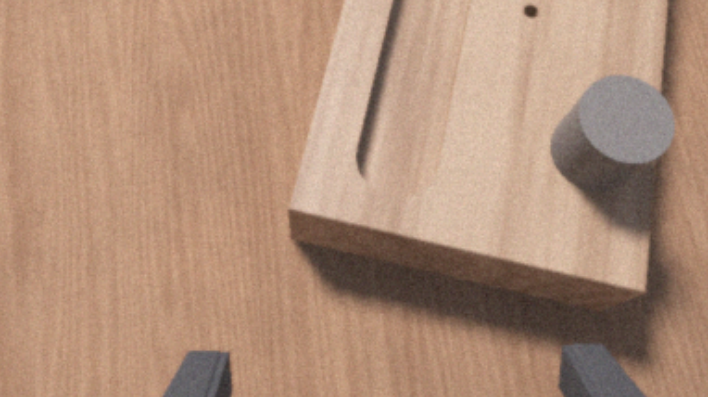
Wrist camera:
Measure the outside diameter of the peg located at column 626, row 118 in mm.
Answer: 31
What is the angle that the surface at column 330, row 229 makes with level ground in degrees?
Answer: 90
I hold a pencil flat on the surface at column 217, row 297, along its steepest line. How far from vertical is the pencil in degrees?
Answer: 90
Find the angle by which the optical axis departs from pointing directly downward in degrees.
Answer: 19
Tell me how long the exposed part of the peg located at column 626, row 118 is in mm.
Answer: 27
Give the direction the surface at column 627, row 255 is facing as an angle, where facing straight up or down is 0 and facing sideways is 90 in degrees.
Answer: 0
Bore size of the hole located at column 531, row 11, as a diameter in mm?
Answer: 6
